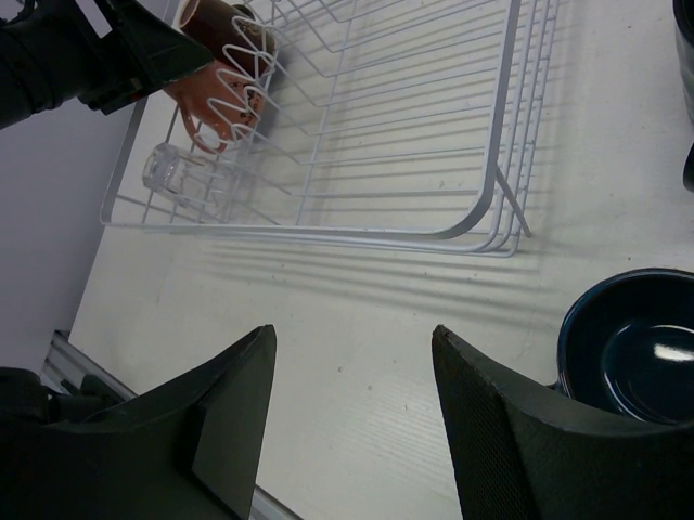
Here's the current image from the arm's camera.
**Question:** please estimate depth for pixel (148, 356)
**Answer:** 519 millimetres.

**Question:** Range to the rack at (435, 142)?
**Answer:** Close to 328 millimetres.

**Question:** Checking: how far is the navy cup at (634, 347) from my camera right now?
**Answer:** Depth: 215 millimetres.

